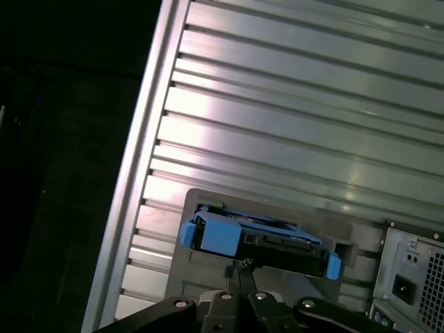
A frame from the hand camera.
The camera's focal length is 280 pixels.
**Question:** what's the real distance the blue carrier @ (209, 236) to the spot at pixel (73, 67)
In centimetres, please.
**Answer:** ~123.3 centimetres

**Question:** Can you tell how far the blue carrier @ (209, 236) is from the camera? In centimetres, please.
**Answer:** ~19.9 centimetres

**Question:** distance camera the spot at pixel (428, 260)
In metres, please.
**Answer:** ~0.293 metres

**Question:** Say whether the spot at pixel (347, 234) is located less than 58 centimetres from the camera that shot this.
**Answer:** Yep

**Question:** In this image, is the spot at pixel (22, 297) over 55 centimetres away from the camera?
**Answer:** Yep

